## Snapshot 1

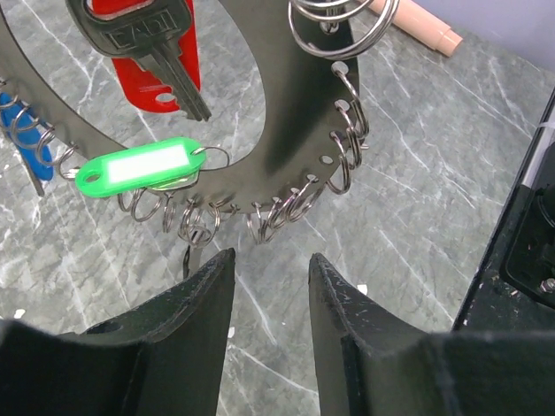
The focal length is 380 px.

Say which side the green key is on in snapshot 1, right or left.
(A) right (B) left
(B) left
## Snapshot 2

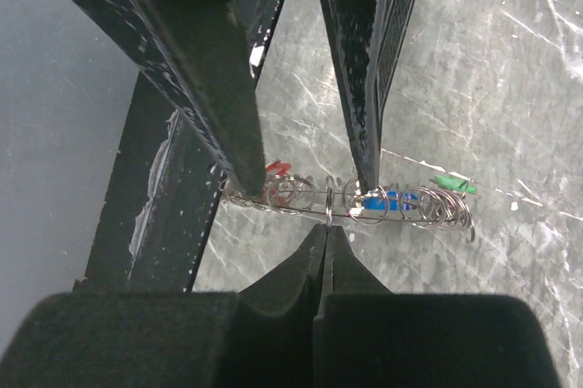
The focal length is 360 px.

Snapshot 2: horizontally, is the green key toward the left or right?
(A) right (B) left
(A) right
